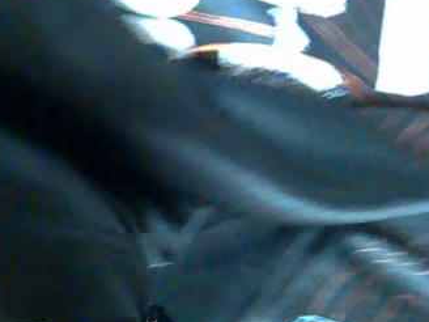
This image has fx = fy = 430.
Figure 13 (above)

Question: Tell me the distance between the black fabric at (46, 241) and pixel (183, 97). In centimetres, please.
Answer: My estimate is 6 cm.

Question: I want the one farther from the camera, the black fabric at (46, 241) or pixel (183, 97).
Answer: Farther: pixel (183, 97)

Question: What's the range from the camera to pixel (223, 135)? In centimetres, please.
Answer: That's 15 cm.

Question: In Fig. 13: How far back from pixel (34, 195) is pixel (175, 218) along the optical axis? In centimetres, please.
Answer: Roughly 3 cm farther from the camera.

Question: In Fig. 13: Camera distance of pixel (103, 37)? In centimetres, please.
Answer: Depth: 12 cm.

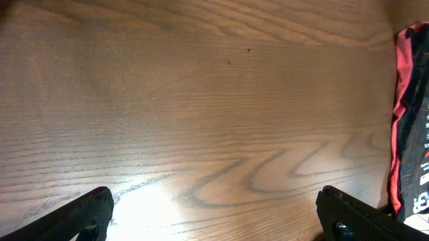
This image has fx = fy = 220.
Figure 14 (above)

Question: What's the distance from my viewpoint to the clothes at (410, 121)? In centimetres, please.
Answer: 53 cm from the camera.

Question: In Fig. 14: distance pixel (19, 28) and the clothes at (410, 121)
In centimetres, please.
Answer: It comes to 74 cm.

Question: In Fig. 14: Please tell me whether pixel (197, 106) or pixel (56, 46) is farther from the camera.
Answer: Farther: pixel (197, 106)

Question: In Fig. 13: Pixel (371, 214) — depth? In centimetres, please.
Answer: I'd say 20 cm.

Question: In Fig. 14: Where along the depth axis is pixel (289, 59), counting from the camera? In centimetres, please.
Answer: It's 36 cm away.

